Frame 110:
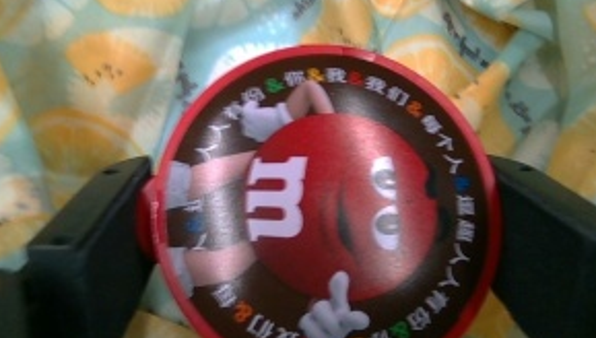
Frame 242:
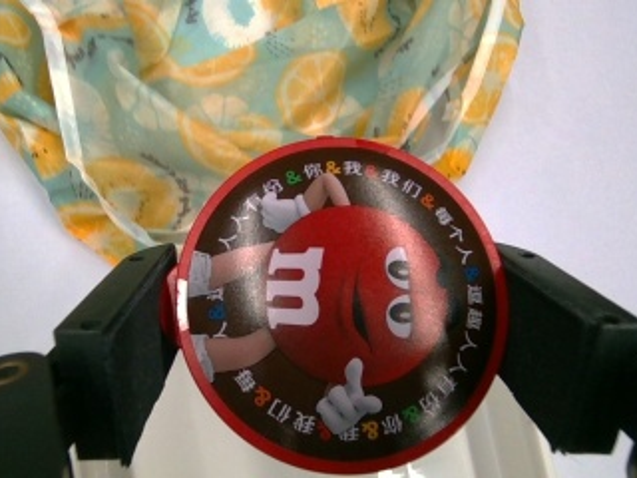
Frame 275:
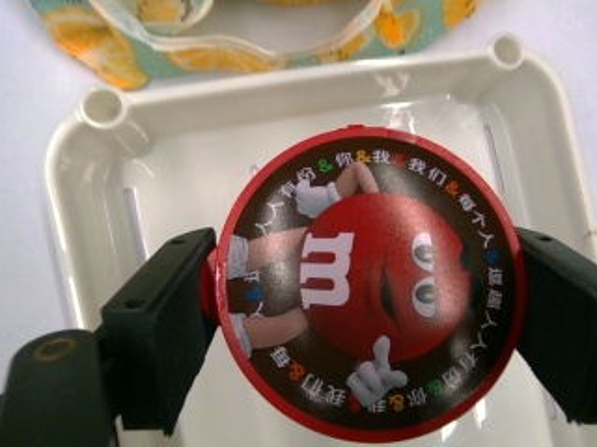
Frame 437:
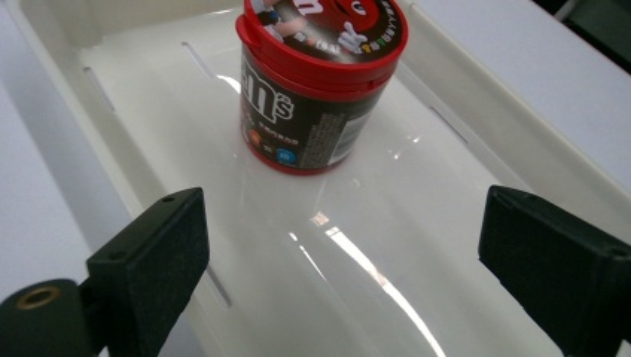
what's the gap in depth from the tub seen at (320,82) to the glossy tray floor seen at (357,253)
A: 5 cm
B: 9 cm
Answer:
A
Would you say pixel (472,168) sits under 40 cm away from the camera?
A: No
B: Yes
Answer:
B
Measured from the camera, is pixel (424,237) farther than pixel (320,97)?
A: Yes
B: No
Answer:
A
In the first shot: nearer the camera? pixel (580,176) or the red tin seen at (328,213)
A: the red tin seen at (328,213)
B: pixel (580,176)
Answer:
A
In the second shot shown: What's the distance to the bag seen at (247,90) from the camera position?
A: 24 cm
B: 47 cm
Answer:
A
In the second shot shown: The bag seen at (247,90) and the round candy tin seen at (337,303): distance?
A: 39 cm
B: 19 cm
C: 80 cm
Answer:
B
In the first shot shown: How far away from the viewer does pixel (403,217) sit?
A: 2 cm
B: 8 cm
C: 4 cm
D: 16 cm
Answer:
B
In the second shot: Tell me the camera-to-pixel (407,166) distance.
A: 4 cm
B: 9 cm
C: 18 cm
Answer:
B
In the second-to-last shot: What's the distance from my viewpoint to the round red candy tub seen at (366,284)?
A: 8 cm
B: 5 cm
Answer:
A
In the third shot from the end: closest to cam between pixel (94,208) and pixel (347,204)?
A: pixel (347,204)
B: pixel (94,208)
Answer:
A
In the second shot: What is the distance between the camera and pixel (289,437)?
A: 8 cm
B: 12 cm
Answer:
A
